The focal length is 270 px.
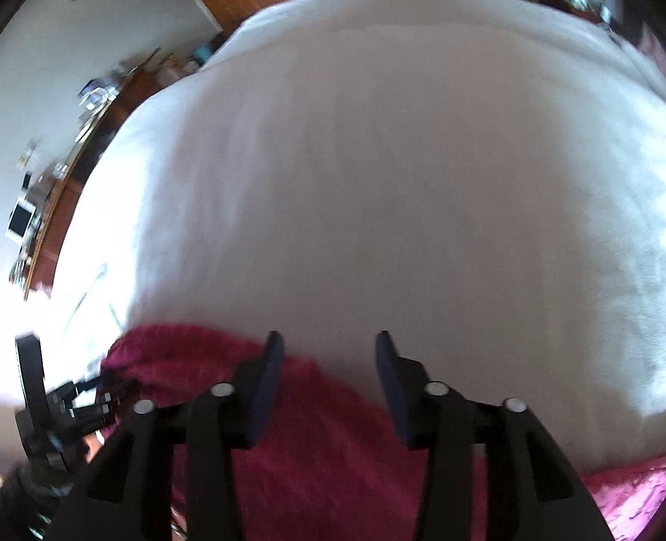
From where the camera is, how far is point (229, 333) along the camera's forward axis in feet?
0.891

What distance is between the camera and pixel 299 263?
0.266m

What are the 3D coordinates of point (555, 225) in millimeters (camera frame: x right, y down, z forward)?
(217, -44, 195)

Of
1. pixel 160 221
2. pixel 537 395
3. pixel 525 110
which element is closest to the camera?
pixel 537 395

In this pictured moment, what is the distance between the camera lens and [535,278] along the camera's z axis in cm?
19.2

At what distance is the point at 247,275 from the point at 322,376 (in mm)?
134

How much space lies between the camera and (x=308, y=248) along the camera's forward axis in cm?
26.6

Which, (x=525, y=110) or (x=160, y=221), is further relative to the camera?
(x=160, y=221)

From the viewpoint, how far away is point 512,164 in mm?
223

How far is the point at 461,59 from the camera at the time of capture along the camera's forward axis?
28.8 cm

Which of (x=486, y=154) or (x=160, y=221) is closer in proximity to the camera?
(x=486, y=154)

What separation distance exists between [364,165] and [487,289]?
0.565ft

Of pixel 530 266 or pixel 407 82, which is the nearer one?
pixel 530 266

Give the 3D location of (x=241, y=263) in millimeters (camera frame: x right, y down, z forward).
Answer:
(-102, -8, 291)

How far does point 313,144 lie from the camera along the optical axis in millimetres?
295

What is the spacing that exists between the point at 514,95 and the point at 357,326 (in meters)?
0.359

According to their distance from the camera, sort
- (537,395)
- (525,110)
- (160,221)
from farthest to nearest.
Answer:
(160,221)
(525,110)
(537,395)

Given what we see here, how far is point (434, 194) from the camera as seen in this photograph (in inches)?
9.45

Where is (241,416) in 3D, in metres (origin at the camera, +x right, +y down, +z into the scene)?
(-0.027, 0.044, 0.070)

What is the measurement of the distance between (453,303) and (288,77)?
40.2 centimetres

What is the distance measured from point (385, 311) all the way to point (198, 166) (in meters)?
0.347

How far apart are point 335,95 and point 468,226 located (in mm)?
241

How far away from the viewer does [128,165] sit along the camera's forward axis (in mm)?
456
